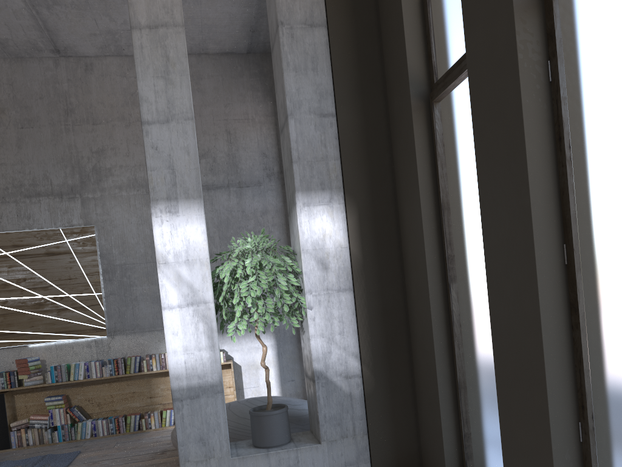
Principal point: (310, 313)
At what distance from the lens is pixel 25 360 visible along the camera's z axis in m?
6.81

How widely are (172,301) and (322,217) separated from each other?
54.7 inches

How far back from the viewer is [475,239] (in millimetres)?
3644

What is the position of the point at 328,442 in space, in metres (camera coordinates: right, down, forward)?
(0.14, 1.06, 4.42)

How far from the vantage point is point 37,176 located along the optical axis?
7.14m

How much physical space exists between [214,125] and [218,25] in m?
1.27

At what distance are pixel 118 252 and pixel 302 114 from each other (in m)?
4.04

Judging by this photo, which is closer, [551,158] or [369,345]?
[551,158]

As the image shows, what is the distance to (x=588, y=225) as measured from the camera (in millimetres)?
2561

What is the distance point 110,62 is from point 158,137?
4068 millimetres

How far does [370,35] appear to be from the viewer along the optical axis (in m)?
4.42

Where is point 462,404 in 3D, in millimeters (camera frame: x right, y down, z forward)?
(1142, 684, 4015)

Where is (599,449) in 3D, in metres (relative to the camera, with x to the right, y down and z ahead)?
(1.44, 0.68, 2.66)

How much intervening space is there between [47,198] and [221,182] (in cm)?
233

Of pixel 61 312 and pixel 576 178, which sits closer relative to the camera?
pixel 576 178

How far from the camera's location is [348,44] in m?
4.39

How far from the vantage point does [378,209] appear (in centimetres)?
446

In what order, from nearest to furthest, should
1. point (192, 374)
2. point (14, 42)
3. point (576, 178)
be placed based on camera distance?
point (576, 178)
point (192, 374)
point (14, 42)

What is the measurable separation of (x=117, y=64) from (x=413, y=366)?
233 inches

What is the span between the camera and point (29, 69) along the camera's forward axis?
7.10m

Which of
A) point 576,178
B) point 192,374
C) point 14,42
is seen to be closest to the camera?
point 576,178

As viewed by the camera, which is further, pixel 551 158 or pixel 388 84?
pixel 388 84

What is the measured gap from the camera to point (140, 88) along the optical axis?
162 inches
